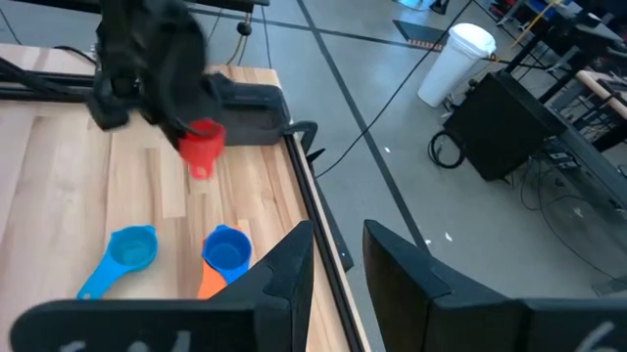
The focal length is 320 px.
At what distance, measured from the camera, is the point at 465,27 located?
8.500 ft

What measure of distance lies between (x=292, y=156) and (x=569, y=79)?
8.599ft

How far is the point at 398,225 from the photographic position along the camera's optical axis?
1903 mm

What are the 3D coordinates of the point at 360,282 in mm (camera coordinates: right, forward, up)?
(249, 1597, -524)

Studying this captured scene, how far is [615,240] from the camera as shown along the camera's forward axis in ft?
7.691

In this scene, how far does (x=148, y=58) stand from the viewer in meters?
0.311

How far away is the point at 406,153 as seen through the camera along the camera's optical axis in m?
2.347

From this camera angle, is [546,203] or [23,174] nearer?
[23,174]

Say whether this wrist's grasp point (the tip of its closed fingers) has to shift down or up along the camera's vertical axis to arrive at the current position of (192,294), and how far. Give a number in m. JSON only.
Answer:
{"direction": "down", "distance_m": 0.180}

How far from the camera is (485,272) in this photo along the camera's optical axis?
1.896 meters

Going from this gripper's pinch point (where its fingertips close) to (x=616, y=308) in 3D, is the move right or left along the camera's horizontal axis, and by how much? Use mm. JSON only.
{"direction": "right", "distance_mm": 24}

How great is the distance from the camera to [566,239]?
7.564 feet

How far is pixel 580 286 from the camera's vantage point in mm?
2063

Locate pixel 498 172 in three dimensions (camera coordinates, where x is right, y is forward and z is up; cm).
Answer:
(139.2, 233.6, 4.4)

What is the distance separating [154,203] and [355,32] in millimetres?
3190

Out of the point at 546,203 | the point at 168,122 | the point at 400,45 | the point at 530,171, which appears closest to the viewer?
the point at 168,122

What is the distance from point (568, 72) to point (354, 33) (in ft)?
6.189

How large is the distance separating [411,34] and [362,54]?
42.48 inches

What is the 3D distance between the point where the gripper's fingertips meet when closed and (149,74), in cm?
30.8

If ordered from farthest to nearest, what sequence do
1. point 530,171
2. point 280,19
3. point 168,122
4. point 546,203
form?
point 280,19 → point 530,171 → point 546,203 → point 168,122

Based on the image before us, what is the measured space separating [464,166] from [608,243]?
4.097 feet

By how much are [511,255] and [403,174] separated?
2.839ft

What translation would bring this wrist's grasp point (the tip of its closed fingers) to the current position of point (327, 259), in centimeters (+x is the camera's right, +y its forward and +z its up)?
(2.4, 54.2, -14.8)

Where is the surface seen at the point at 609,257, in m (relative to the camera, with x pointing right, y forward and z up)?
(2.215, 2.325, -0.587)

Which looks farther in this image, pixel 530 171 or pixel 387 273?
pixel 530 171

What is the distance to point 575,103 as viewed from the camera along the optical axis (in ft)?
7.955

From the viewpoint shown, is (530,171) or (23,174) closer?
(23,174)
